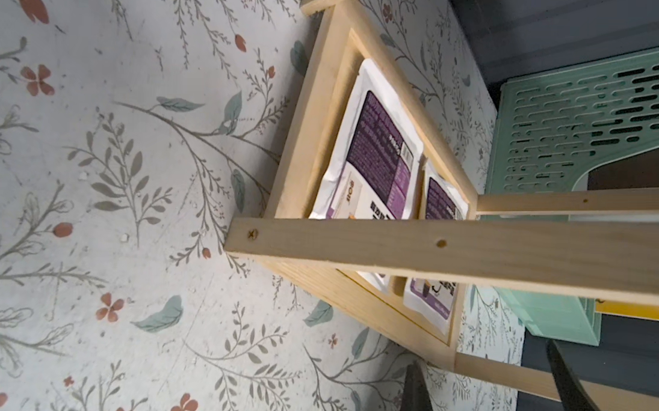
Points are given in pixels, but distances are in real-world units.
[request] How far would I have to move to get from the spot at pixel x=327, y=124 to the spot at pixel x=538, y=231 in a straight line? No need to be exact. Write numbers in words.
[reply] Six inches.
[request] If I'm looking through this camera, how far away is the spot at pixel x=43, y=240? No need to be exact. Write numbers in words.
[reply] Five inches.
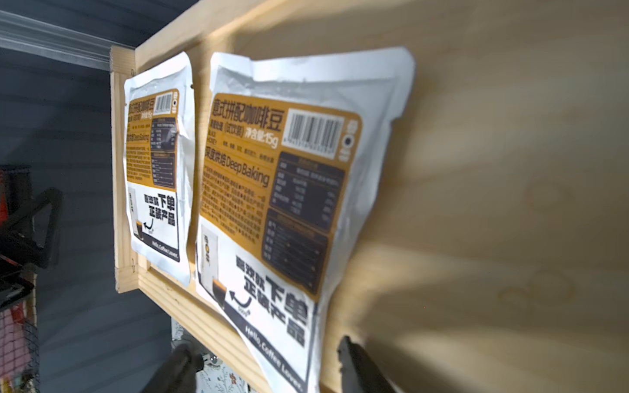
[request] How far would I have to move to get from the spot at pixel x=338, y=353 to the spot at pixel x=435, y=84 in a straight line? No need to be exact. Write numbers in words.
[reply] Three inches.
[request] If I'm looking through this camera, how far away is the spot at pixel x=338, y=353? No need to be exact. Write numbers in words.
[reply] Four inches.
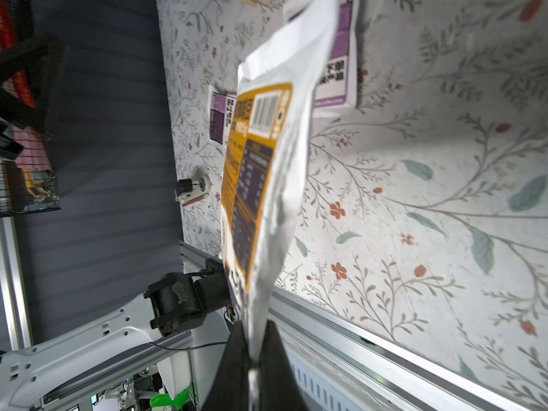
[request] How far would I have to move to get from the spot at pixel x=3, y=38 to the spot at pixel x=137, y=117 in a straight line? No need to be exact. Write numbers in words.
[reply] Eleven inches.
[request] If I'm looking through this camera, how far away is the spot at pixel x=487, y=89? No need to be exact. Write numbers in words.
[reply] Six inches.
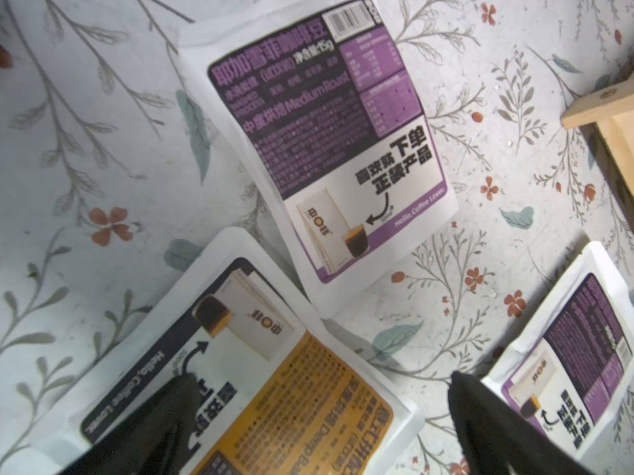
[request] How far would I have to move to get from the spot at pixel x=100, y=324 to the spot at pixel x=567, y=319 in a straight line? No need to be exact. Write numbers in words.
[reply] Nine inches.
[request] If I'm looking through this camera, how far away is the spot at pixel x=100, y=324? No need to be exact. Write numbers in words.
[reply] Four inches.
